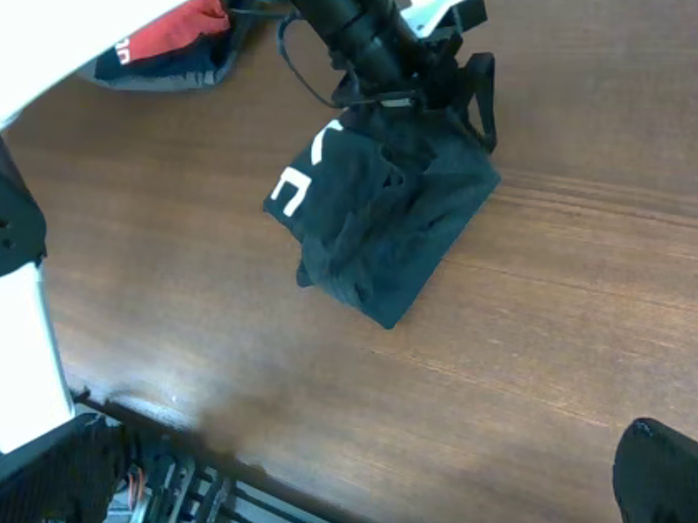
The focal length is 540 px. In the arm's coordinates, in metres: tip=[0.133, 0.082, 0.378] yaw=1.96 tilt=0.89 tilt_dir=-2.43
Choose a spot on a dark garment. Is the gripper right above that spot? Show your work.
Dark garment: pixel (405, 179)
Going straight down, the gripper lands at: (549, 468)
Error right in the image ≈ -0.093 m
Error up in the image ≈ 0.250 m
Image right, in the arm's axes = (cos(yaw), sin(yaw)) = (cos(1.96), sin(1.96)) = (-0.379, 0.925)
Image up, in the arm's axes = (-sin(yaw), cos(yaw)) = (-0.925, -0.379)
Move = error right × image right + error up × image up = -0.093 × (-0.379, 0.925) + 0.250 × (-0.925, -0.379) = (-0.196, -0.181) m
New position = tip + move = (0.133, 0.082) + (-0.196, -0.181) = (-0.063, -0.099) m
Length of the move = √((-0.196)² + (-0.181)²) = 0.267 m
Lined up (within 0.02 m)? 0.267 ≥ 0.02, so no
